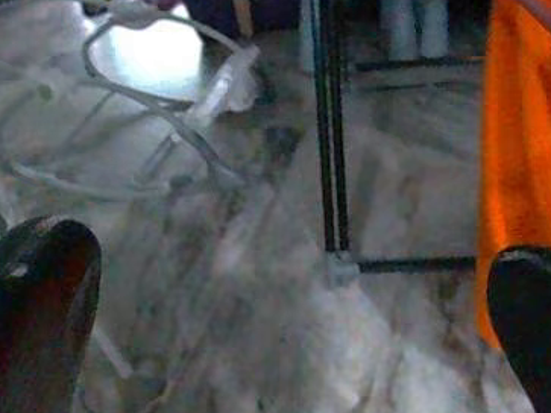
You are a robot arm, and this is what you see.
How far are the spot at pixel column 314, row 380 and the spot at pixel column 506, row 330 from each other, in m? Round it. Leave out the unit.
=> 0.85
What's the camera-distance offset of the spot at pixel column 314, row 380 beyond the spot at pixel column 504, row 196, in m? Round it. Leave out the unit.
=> 0.30
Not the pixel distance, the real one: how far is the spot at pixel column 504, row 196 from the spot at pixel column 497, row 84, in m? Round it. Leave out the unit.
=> 0.11
